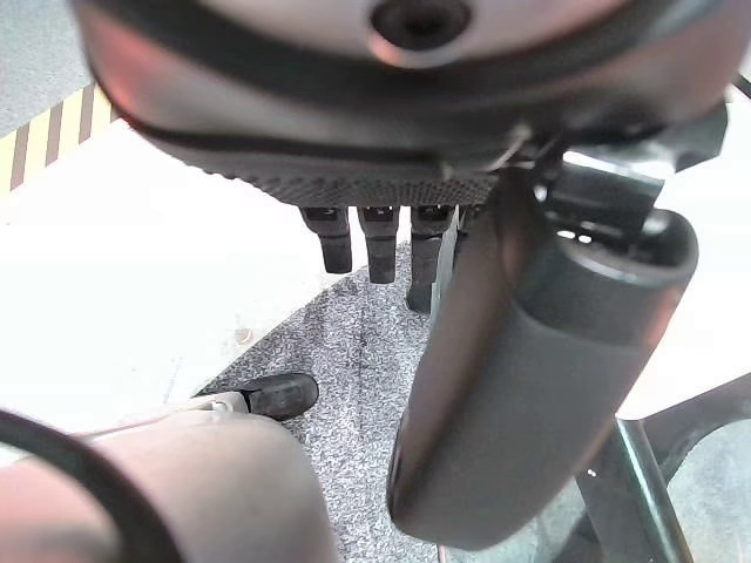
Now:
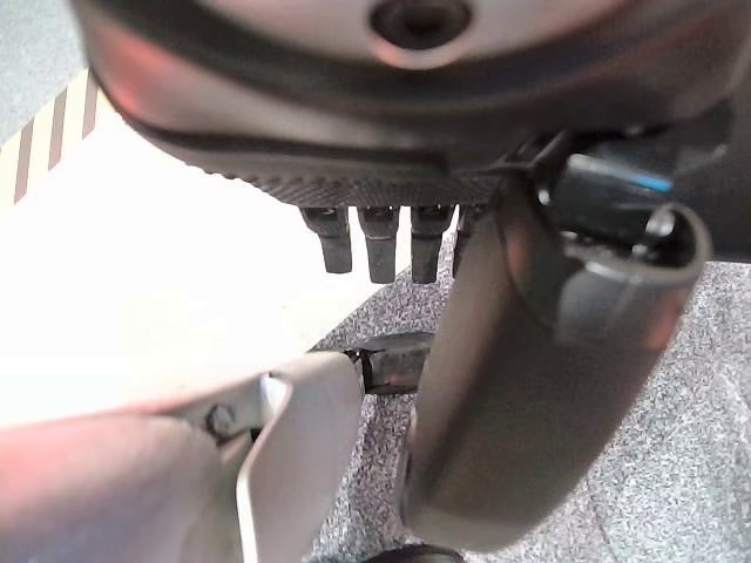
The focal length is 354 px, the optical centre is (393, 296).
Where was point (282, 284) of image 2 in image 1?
[172, 343]
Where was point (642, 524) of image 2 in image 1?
hidden
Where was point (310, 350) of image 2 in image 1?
[197, 394]
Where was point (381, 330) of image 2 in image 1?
[258, 373]
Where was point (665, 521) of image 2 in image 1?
hidden
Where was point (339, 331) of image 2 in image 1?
[223, 377]
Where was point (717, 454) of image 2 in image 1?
hidden
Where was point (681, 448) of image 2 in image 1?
hidden
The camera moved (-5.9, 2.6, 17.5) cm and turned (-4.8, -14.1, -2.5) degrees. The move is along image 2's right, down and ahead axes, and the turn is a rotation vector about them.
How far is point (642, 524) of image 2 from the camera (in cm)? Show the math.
In image 1: hidden, so can't triangulate
Depth: about 40.9 cm
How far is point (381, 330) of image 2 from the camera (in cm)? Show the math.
In image 1: (258, 373)
Lens distortion: small
Without the rotation = (258, 373) rotated by (4.8, 14.1, 2.5) degrees = (350, 335)
Disparity in x = 350 - 381 = -31 px
Pixels from centre = 350 - 393 = -43 px
Depth = (focal length * move right - pixels from centre * move ahead) / disparity = (354 * (-5.9) - (-43) * 17.5) / (-31) = (-2088.6 - (-752.5)) / (-31) = -1336.1 / (-31) = 43.1 cm
